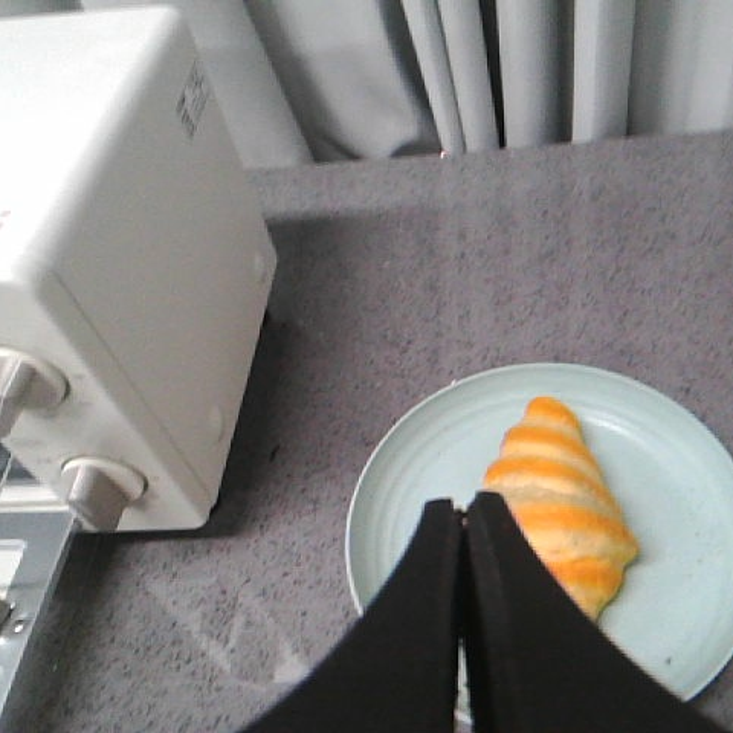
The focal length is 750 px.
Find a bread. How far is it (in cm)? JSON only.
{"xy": [545, 474], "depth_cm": 36.3}
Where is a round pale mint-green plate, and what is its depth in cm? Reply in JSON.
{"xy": [681, 611], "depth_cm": 35.8}
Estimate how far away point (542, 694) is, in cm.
6.5
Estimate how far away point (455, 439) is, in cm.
43.2
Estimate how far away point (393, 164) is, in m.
0.630
